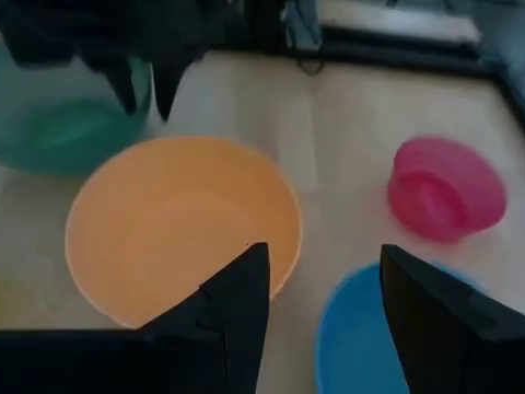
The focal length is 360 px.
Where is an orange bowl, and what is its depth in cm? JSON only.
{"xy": [187, 198], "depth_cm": 34.2}
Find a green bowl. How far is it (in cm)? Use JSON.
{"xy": [41, 116], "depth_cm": 37.7}
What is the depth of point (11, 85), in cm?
36.0
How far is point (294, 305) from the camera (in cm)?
30.8
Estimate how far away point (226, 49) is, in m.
0.500
